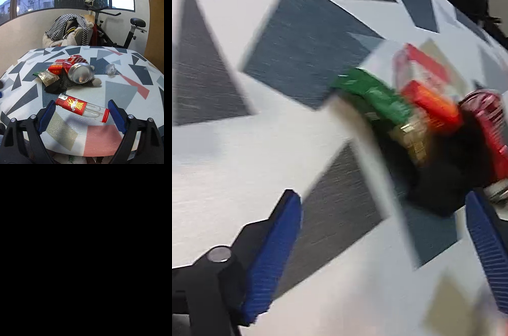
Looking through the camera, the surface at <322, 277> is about 17.4 centimetres away.
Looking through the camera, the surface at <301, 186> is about 19.1 centimetres away.
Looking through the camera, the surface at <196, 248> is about 14.3 centimetres away.
